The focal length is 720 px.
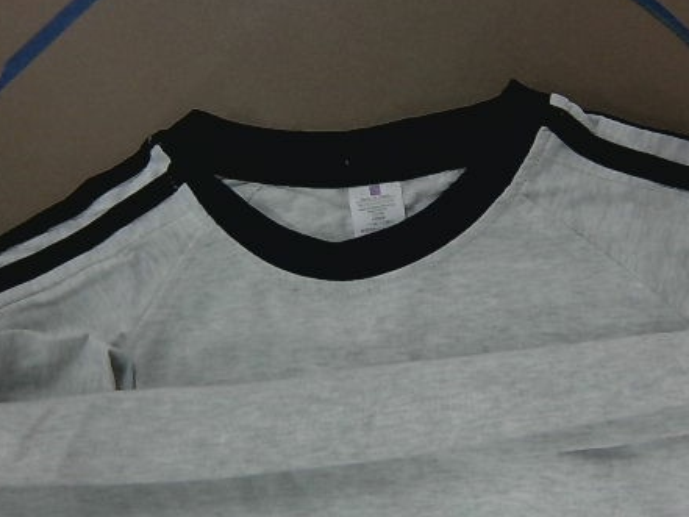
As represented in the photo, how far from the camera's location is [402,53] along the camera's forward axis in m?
0.354

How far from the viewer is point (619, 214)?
0.330m

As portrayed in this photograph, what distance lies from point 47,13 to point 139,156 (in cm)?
9.5

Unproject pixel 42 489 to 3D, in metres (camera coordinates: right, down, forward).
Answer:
(-0.144, 0.111, 0.364)

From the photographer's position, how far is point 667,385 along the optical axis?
31.8 centimetres

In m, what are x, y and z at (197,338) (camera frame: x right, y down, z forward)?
(-0.071, 0.038, 0.358)

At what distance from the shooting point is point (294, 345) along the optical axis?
1.149ft

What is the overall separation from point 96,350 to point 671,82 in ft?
1.009

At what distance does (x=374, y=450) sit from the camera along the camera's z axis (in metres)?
0.341

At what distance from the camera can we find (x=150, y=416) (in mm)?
357

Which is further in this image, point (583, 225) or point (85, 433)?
point (85, 433)

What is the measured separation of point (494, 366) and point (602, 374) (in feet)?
0.159

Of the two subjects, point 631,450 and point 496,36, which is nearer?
point 631,450

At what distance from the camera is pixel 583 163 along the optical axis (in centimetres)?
33.3

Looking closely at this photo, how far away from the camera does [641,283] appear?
0.326 metres

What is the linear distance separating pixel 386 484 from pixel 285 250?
0.392ft

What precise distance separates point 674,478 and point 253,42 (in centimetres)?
28.7

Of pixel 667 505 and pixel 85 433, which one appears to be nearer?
pixel 667 505

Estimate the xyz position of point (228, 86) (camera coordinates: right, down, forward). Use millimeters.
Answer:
(-59, -87, 366)

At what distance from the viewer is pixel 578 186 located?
33.3cm

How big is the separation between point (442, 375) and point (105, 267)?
0.574 feet
